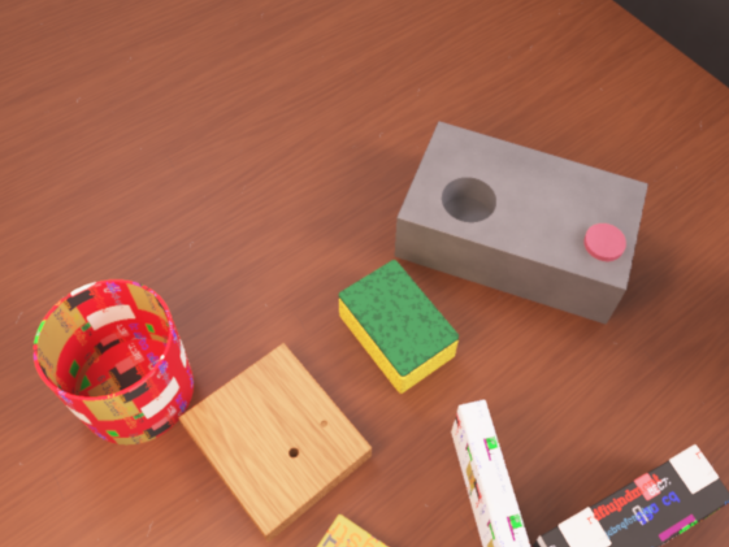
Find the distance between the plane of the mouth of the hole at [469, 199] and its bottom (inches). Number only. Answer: 1.1
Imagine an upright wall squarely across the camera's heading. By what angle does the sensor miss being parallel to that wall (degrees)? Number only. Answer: 60
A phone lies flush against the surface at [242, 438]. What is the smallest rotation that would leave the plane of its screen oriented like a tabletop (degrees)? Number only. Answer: 0
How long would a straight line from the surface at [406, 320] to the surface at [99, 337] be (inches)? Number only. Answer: 8.9
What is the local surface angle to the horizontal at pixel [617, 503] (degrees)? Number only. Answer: 0
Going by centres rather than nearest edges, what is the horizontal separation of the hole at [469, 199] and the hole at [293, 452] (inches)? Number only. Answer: 9.2
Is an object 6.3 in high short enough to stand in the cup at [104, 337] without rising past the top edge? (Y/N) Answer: N
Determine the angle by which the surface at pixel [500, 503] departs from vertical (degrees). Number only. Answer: 90
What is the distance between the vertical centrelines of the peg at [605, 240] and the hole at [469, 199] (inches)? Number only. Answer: 4.5
